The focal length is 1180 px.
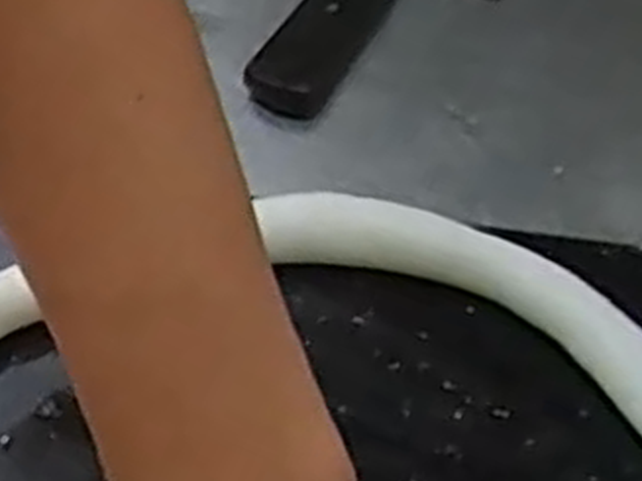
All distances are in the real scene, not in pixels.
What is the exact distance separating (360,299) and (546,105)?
6.00 inches

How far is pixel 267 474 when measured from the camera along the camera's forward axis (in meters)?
0.264

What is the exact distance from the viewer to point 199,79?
262 mm

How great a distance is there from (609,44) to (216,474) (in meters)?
0.404

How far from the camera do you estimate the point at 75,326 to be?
0.260 metres

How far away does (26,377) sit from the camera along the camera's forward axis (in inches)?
18.08

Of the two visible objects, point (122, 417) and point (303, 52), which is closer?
point (122, 417)

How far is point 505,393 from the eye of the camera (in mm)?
466

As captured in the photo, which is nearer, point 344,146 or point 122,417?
point 122,417

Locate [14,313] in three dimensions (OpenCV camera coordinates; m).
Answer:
(-0.121, 0.029, 0.459)

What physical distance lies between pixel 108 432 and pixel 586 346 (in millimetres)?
250

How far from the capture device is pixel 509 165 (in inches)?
21.72

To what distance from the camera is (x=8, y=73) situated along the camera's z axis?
24.7 cm

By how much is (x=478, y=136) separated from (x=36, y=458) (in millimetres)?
255

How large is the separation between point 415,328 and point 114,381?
233 millimetres

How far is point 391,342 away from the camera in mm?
474

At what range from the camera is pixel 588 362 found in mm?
468

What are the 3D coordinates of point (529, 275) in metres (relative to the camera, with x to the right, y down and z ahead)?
(0.080, 0.013, 0.477)

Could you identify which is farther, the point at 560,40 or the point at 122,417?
the point at 560,40

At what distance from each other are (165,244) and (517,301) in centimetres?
24.9

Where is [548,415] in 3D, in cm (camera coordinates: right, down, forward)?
(8.4, 6.5, 46.1)
